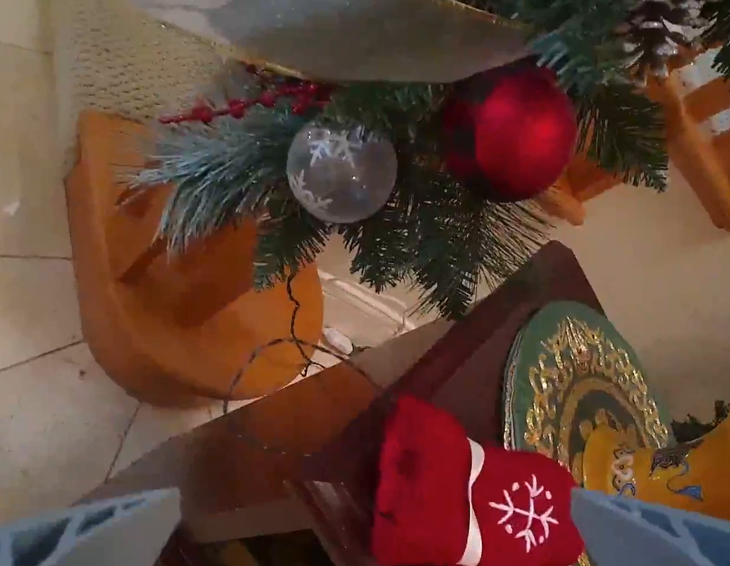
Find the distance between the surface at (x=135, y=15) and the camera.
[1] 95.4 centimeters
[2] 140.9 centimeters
1

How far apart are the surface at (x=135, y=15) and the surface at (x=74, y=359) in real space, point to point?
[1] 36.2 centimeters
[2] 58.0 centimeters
2

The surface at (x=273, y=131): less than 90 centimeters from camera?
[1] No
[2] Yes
2

